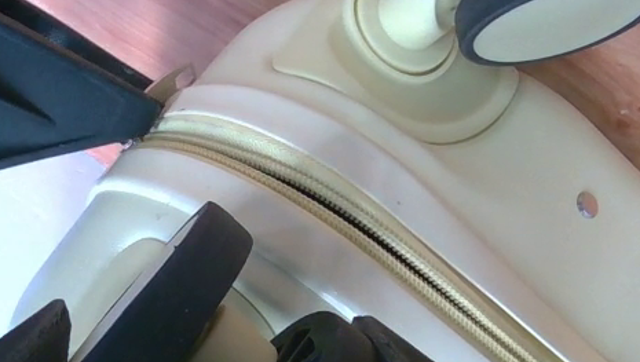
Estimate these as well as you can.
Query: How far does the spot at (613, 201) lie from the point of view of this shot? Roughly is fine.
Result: 0.25 metres
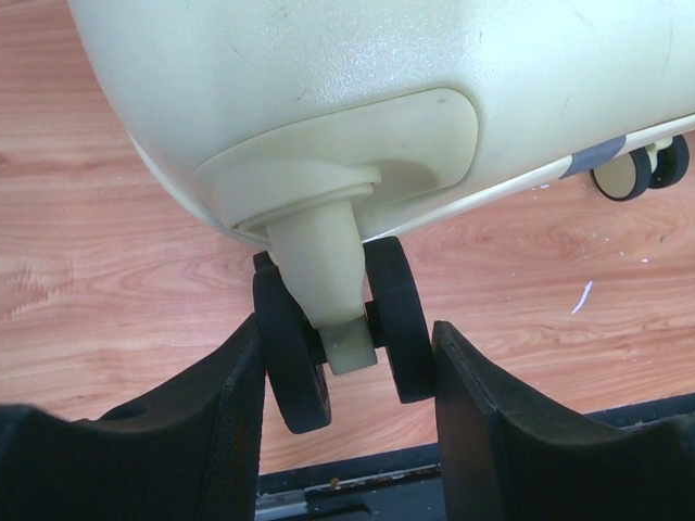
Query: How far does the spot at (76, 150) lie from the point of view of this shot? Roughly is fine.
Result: 0.33 metres
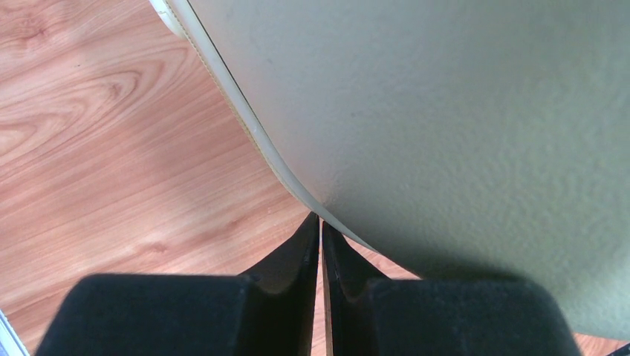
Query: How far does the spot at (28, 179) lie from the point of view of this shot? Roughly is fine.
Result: 0.22 metres
